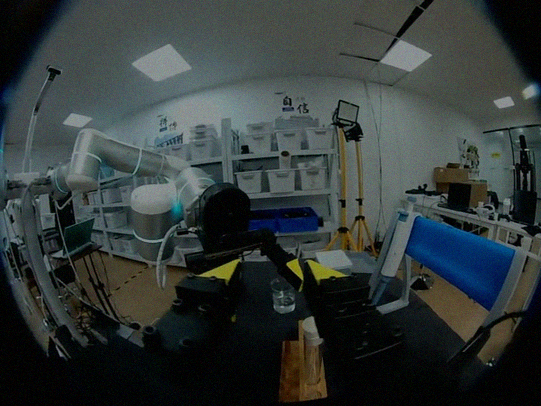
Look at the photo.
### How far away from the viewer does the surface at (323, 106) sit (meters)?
about 2.21 m

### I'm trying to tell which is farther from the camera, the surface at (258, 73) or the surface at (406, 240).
the surface at (258, 73)

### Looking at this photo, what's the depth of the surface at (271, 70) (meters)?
about 2.04 m

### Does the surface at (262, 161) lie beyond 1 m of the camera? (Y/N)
Y

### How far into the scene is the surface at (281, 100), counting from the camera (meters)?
about 2.23 m

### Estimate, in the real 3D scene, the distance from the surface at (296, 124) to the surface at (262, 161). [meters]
about 0.69 m

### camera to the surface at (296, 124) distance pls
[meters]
about 2.25 m

